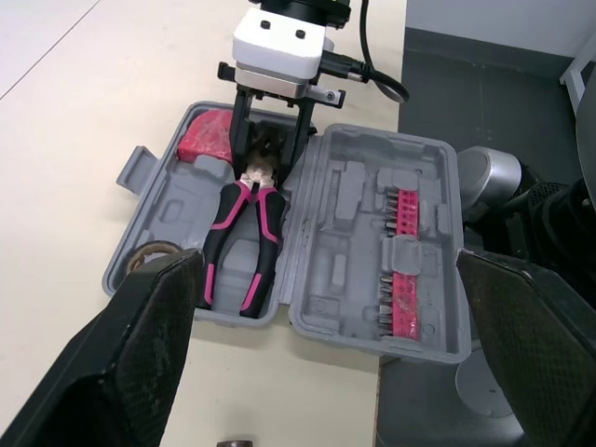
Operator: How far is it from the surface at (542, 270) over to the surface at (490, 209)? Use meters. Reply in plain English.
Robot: From the surface at (542, 270) to the surface at (490, 209) it is 0.344 meters.
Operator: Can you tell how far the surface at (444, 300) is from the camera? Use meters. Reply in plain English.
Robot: The distance between the lens and the surface at (444, 300) is 0.267 meters.
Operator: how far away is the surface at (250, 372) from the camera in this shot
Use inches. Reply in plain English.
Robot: The distance between the lens and the surface at (250, 372) is 9.3 inches.
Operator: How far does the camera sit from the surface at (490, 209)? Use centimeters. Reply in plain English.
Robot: Looking through the camera, the surface at (490, 209) is about 38.4 centimeters away.
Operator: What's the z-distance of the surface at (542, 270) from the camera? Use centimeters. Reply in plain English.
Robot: In this image, the depth of the surface at (542, 270) is roughly 7.5 centimeters.
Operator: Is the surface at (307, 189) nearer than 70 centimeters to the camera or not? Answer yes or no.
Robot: Yes
